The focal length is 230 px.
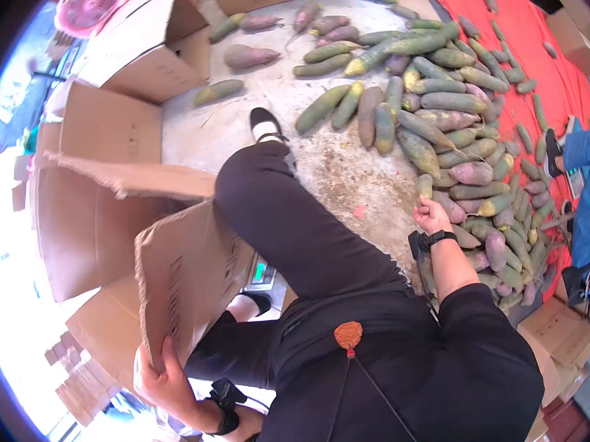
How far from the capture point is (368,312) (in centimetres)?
30.7

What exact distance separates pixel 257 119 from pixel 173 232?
0.568 metres

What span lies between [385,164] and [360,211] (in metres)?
0.170

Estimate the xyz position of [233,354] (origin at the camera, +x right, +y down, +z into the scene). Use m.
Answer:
(-0.145, 0.297, 0.430)

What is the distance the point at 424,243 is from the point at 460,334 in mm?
292

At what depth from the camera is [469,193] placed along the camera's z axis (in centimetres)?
54.2

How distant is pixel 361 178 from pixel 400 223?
0.197 metres

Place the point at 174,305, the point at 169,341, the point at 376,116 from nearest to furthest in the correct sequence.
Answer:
the point at 169,341 < the point at 174,305 < the point at 376,116

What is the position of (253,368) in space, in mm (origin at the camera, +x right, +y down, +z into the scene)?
(-98, 318, 413)

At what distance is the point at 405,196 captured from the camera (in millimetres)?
668

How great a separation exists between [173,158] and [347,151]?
2.097ft

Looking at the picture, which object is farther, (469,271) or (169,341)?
(469,271)

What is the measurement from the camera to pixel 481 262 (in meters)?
0.548

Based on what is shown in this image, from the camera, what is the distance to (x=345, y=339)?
0.780 ft

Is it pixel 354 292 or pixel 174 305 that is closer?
pixel 174 305

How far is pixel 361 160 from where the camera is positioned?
670 millimetres

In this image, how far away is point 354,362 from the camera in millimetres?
198

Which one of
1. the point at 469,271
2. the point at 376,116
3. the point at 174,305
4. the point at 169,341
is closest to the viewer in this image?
the point at 169,341

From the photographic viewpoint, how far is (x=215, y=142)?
73.6cm

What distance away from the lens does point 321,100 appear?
60.2cm

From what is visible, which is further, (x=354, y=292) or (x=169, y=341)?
(x=354, y=292)

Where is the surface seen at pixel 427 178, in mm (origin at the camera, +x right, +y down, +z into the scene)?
(368, -120, 549)

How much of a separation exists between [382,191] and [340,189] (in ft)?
0.441
